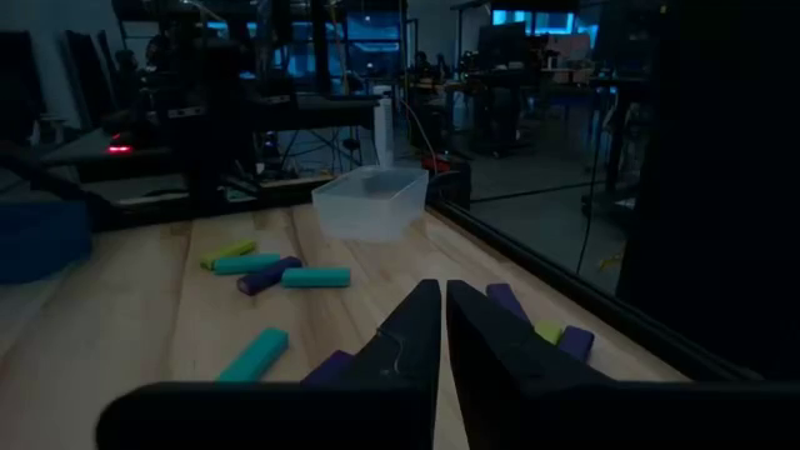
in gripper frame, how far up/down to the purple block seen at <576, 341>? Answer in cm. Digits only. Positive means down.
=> 15.3
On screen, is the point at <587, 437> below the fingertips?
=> yes
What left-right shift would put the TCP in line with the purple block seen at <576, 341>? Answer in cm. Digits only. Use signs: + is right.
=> 13.6
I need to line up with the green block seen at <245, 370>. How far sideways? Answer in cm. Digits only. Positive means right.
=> -13.5
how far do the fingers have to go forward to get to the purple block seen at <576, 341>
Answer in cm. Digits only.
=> 18.8
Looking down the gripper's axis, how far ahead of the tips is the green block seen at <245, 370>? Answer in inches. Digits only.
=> 6.4
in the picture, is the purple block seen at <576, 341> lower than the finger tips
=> yes
